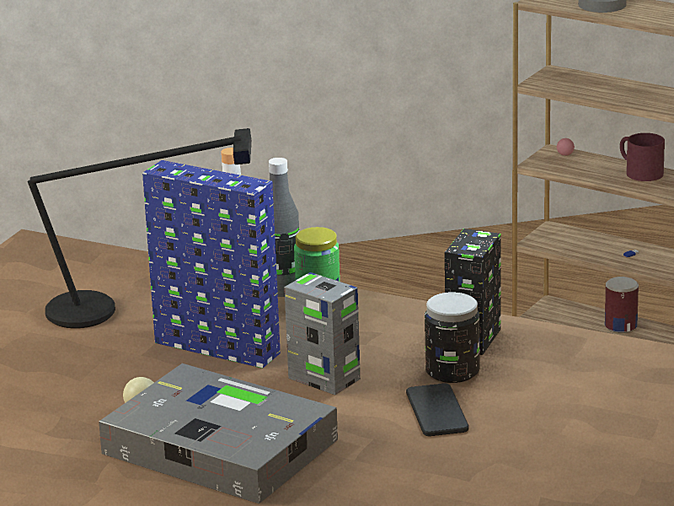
The camera's distance to the box at pixel (219, 432) comes out to 3.19 m.
Taking the phone at pixel (437, 410) as the reference, the spot at pixel (418, 289) is farther away by 2.44 m.
The spot at pixel (183, 444) lies at roughly 3.16 m from the camera.
As the crow flies, the spot at pixel (418, 289) to the box at pixel (219, 432) is 2.61 m.
The depth at the spot at pixel (195, 462) is 3.15 m.
The jar at pixel (452, 337) is at a depth of 3.38 m.
distance from the phone at pixel (437, 410) to the jar at pixel (452, 337) is roughly 0.12 m
